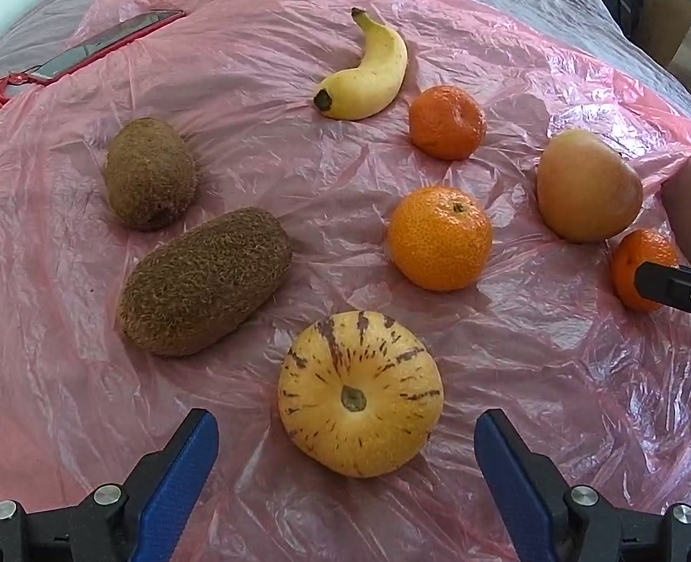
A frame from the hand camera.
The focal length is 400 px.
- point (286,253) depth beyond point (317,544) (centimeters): 5.7
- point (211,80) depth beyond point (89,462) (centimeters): 11.0
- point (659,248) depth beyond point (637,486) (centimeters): 5.1
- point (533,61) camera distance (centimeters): 27.9
